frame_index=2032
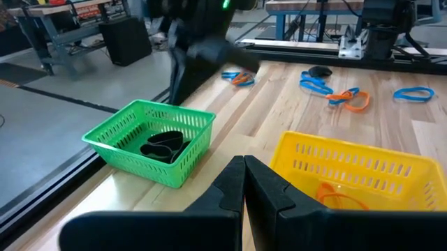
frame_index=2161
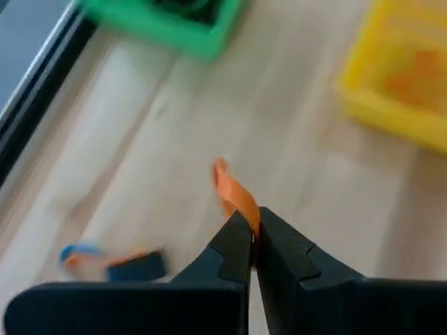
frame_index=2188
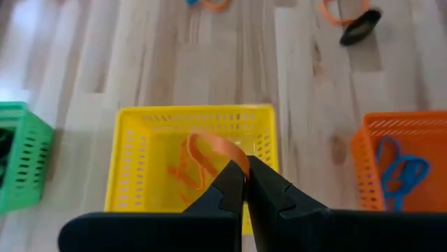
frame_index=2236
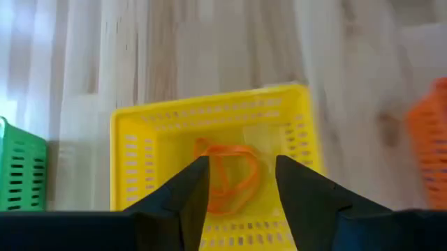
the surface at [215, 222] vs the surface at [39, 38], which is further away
surface at [39, 38]

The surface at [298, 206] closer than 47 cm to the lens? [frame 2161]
Yes.

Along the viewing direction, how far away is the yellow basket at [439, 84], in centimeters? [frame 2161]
24.6

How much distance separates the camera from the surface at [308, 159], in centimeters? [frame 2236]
16.3

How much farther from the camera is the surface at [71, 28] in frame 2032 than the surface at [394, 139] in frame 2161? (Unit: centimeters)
270.5

